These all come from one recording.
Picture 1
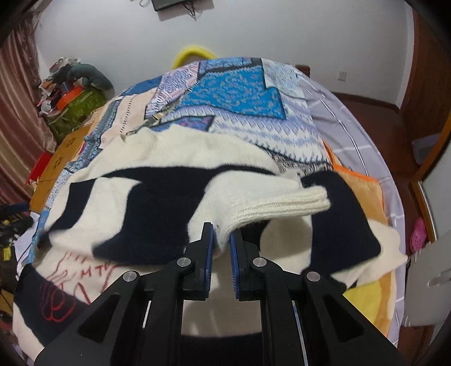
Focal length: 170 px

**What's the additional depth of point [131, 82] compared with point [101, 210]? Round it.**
around 106 cm

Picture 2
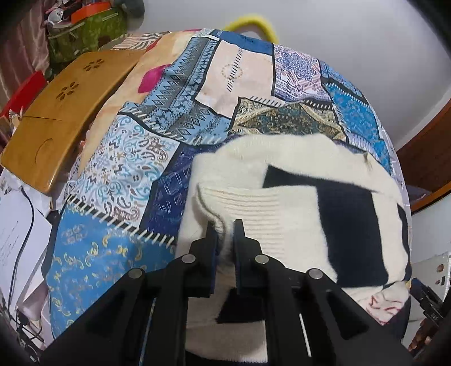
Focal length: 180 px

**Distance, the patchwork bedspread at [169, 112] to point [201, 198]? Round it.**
around 19 cm

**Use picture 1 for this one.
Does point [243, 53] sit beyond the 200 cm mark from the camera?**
no

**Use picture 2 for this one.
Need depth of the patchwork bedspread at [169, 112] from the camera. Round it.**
around 26 cm

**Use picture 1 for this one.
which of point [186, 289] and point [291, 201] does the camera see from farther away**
point [291, 201]

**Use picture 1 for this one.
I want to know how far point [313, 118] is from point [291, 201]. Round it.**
around 36 cm

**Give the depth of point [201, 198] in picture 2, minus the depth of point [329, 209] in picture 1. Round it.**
-4 cm

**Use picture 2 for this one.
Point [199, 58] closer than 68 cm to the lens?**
yes

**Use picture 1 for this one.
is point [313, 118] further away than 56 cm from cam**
no

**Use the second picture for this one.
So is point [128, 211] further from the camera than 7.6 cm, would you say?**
yes

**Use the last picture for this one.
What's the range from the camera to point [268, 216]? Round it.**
around 14 cm

